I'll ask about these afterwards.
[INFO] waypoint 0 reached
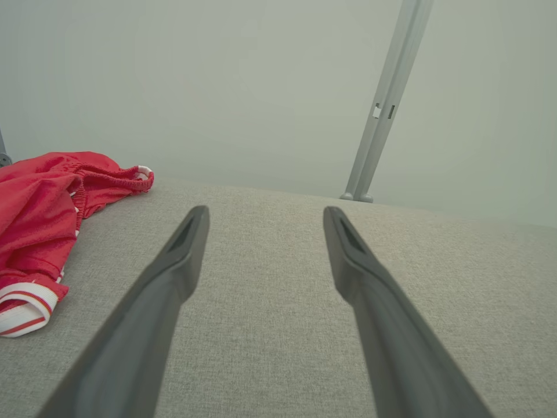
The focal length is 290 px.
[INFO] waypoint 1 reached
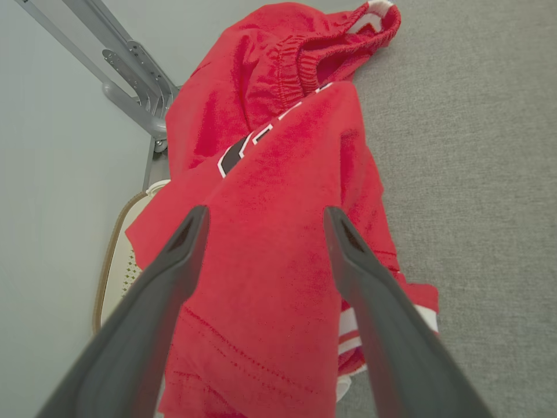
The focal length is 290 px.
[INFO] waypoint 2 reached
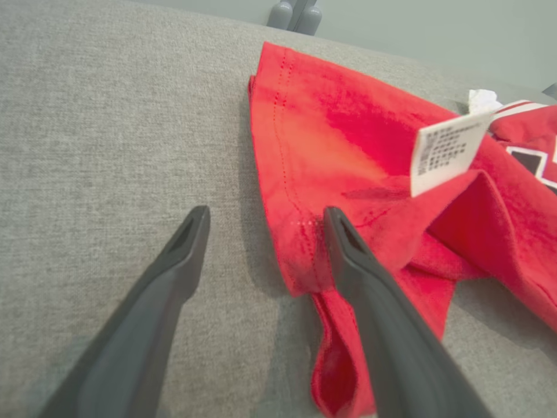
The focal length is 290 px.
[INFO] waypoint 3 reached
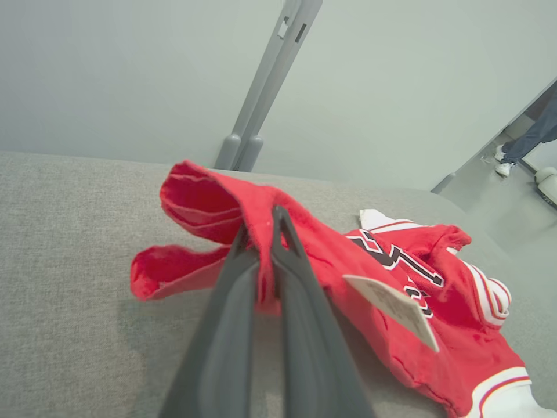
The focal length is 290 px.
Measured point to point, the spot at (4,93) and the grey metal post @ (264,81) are 454 mm apart.
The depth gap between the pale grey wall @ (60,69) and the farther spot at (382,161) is 559 mm.
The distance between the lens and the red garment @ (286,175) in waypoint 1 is 120 mm.
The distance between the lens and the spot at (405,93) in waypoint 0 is 734 mm.
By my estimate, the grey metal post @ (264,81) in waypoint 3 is 580 mm from the camera.
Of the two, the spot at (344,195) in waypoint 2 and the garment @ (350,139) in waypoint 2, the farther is the garment @ (350,139) in waypoint 2.
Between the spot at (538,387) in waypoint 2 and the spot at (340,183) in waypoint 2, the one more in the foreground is the spot at (340,183) in waypoint 2.
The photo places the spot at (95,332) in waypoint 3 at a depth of 164 mm.
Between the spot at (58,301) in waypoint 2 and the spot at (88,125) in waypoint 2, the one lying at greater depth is the spot at (88,125) in waypoint 2.
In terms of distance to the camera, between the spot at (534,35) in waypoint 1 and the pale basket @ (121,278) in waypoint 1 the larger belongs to the pale basket @ (121,278) in waypoint 1.
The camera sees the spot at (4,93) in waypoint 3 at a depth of 403 mm.
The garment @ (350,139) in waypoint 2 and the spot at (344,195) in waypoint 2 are 39 mm apart.
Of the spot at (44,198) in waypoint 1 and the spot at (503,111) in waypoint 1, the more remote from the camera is the spot at (44,198) in waypoint 1.
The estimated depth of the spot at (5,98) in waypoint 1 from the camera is 375 mm.
